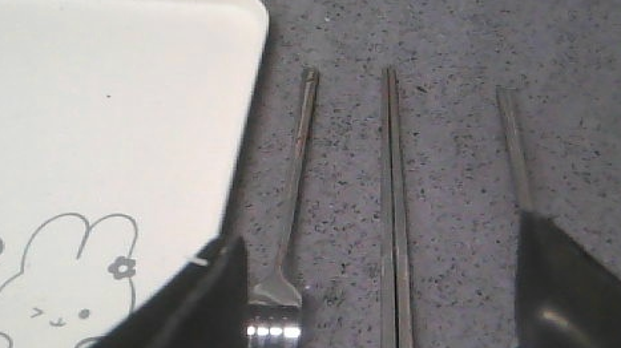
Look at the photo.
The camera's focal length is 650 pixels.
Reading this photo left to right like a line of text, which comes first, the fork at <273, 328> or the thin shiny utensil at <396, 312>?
the fork

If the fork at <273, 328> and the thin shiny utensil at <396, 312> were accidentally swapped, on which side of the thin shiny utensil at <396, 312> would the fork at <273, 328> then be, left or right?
right

